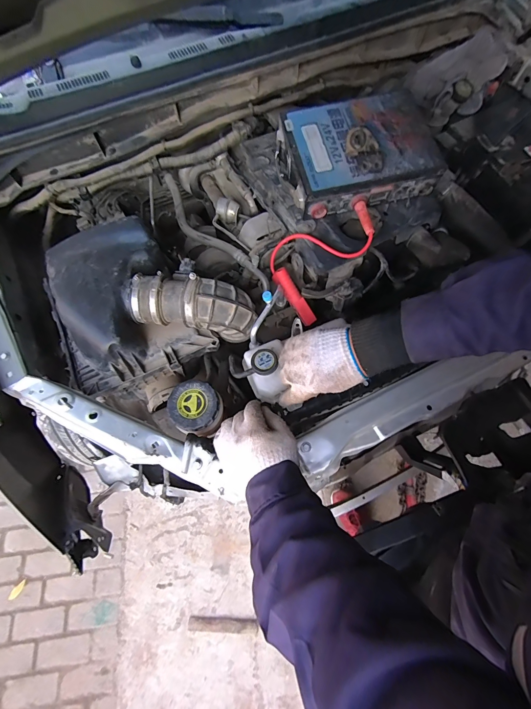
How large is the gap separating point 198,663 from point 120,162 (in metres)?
1.65

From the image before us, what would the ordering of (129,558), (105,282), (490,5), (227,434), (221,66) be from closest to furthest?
1. (227,434)
2. (105,282)
3. (221,66)
4. (490,5)
5. (129,558)

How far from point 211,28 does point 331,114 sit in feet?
1.06

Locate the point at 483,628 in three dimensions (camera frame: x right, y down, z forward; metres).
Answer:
(0.230, 0.289, 0.329)

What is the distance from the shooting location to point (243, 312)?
1.896ft

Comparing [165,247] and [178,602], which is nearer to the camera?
[165,247]

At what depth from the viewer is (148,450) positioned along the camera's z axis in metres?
0.49

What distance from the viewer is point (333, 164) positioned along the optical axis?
2.012 ft

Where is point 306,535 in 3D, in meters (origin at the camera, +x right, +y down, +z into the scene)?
(0.043, 0.187, 0.321)

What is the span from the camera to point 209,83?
641mm

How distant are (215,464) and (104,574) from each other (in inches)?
49.87

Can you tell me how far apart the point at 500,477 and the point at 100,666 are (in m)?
1.58

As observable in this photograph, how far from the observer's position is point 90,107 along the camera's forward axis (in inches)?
24.30

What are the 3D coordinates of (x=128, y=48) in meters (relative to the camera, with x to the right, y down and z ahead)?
(-0.289, -0.647, 0.657)

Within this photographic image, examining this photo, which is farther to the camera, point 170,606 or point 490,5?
point 170,606

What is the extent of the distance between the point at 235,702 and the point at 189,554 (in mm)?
499

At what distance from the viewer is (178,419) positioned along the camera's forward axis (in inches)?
20.76

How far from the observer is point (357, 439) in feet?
1.71

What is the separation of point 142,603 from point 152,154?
1592 millimetres

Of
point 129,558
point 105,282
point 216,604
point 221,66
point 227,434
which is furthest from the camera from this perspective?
point 129,558

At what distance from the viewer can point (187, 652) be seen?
117.3 cm

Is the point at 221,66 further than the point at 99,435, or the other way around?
the point at 221,66

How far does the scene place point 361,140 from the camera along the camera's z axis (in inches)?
23.62
